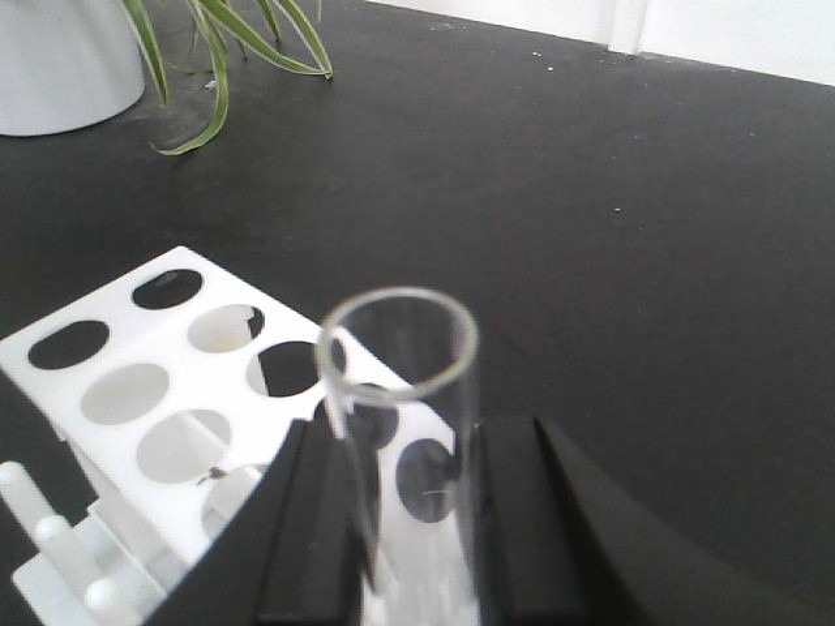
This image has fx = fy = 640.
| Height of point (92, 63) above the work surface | 2.7 inches |
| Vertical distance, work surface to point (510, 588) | 6.4 inches |
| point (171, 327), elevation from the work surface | 3.8 inches |
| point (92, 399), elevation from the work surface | 3.8 inches |
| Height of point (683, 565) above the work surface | 6.7 inches |
